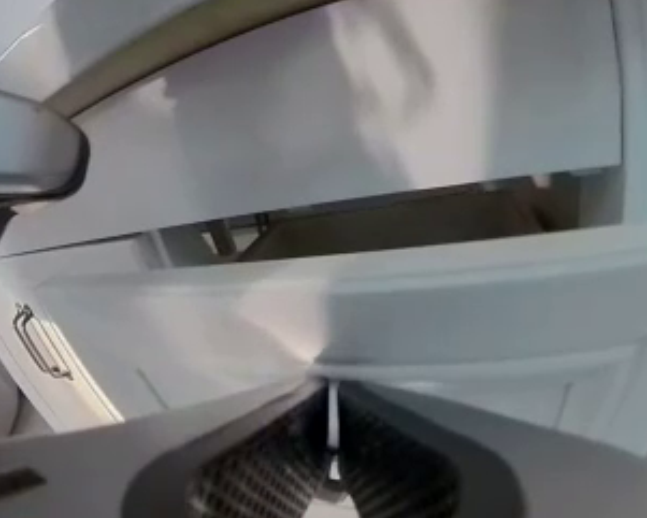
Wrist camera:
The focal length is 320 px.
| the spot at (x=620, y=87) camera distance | 93 mm |
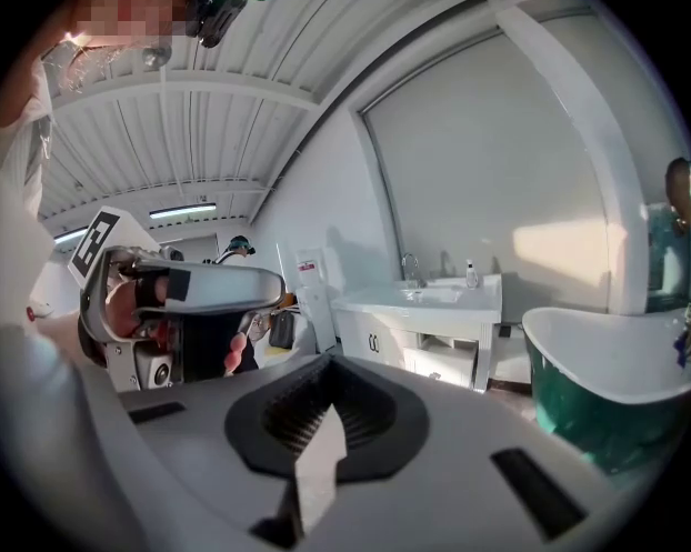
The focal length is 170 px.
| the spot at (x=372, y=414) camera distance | 67 mm |
